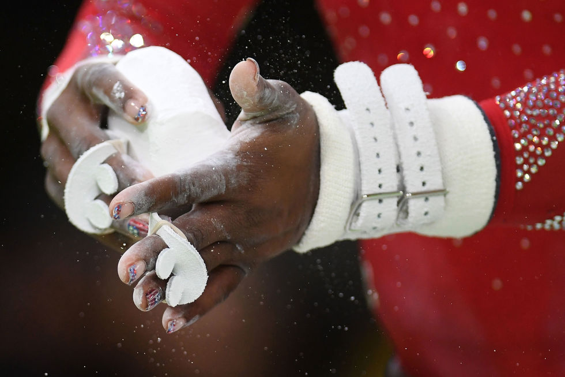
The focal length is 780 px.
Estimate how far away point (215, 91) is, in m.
0.358
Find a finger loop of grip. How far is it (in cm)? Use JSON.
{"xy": [179, 264], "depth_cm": 29.2}
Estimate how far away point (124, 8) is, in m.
0.380
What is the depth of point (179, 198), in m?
0.295
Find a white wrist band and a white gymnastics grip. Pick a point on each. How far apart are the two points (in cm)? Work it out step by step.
White wrist band: at (402, 160), depth ≈ 35.6 cm
White gymnastics grip: at (91, 188), depth ≈ 35.0 cm
Offset across the image ≈ 14.1 cm
Depth offset = 35.6 − 35.0 = 0.6 cm
Distance = √(offset across the image² + depth offset²) = √(14.1² + 0.6²) = 14.1 cm
